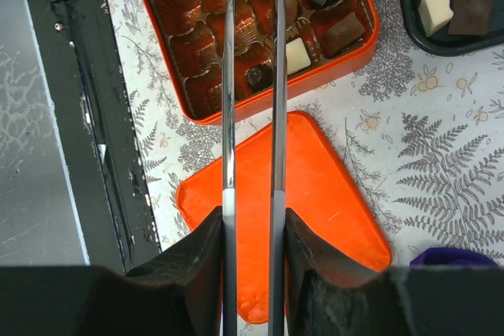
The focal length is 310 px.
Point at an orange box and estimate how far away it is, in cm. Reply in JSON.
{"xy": [180, 17], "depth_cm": 31.4}
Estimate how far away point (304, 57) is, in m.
0.287
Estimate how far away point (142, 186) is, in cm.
38.8
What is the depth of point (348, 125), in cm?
30.4
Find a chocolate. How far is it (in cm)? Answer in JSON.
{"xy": [474, 17], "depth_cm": 24.5}
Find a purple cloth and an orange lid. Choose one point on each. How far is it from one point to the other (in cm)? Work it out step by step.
Purple cloth: pixel (436, 256), depth ≈ 28.3 cm
Orange lid: pixel (324, 197), depth ≈ 31.3 cm
Offset across the image ≈ 11.0 cm
Depth offset = 31.3 - 28.3 = 3.0 cm
Straight-line distance = √(offset across the image² + depth offset²) = √(11.0² + 3.0²) = 11.4 cm
